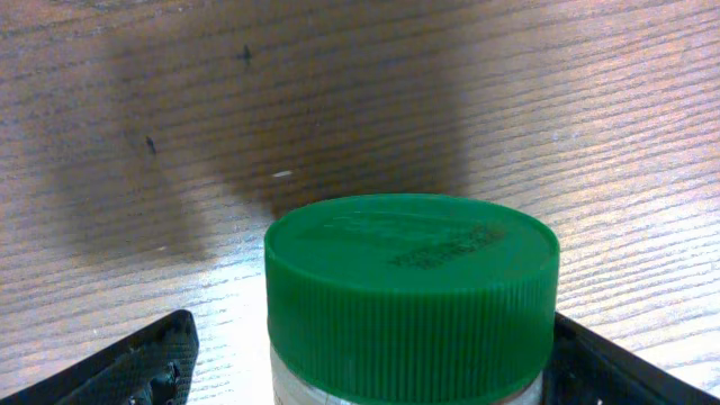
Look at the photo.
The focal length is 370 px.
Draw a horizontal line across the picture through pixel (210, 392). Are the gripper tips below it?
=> No.
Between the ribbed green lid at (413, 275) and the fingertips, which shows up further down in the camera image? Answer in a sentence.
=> In the camera image, the fingertips appear further down.
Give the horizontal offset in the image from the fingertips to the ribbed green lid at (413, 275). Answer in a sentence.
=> The lateral move that lines the hand up with the ribbed green lid at (413, 275) is 0.010 metres right.
